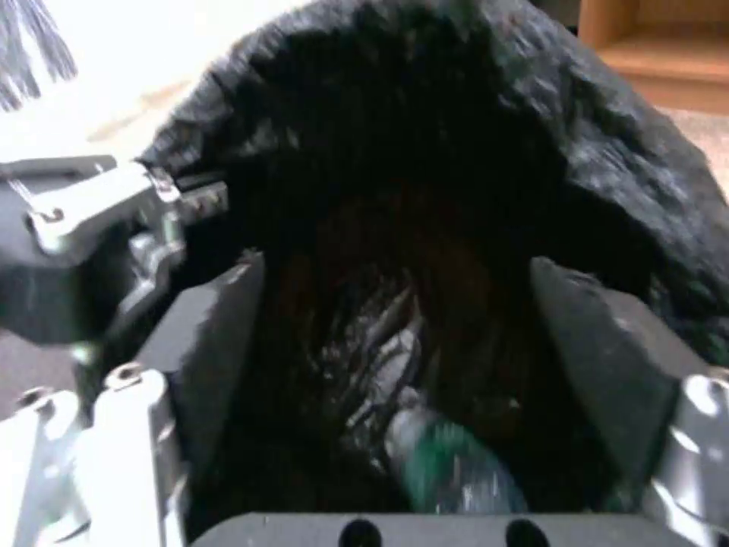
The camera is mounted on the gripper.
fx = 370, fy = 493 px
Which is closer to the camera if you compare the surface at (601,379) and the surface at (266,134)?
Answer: the surface at (601,379)
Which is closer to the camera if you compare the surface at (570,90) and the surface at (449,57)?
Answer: the surface at (570,90)
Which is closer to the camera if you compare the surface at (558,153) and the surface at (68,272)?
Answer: the surface at (68,272)
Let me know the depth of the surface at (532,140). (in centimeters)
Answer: 17.6 centimetres
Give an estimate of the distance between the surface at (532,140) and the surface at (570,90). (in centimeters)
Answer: 2.3 centimetres
